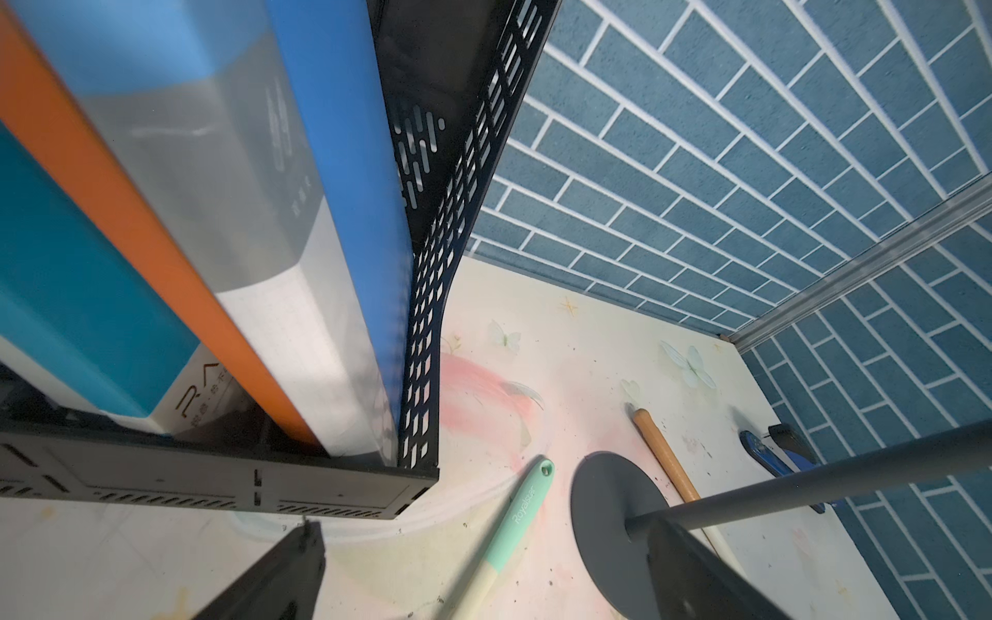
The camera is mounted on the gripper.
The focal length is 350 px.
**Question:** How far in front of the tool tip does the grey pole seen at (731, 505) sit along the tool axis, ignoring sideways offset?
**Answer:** Approx. 11.5cm.

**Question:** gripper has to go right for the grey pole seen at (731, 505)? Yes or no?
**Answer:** Yes

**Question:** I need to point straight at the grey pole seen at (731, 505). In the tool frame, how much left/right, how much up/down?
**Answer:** 18.5cm to the right; 13.7cm down.

